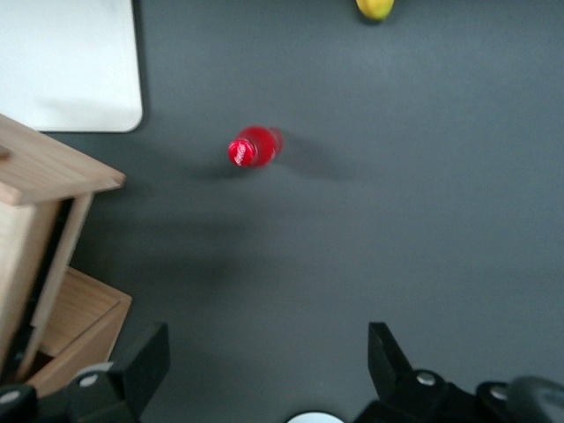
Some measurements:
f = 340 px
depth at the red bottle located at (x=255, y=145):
40.0cm.
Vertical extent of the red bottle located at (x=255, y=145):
15.0cm.
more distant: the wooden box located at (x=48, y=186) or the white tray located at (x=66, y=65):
The white tray.
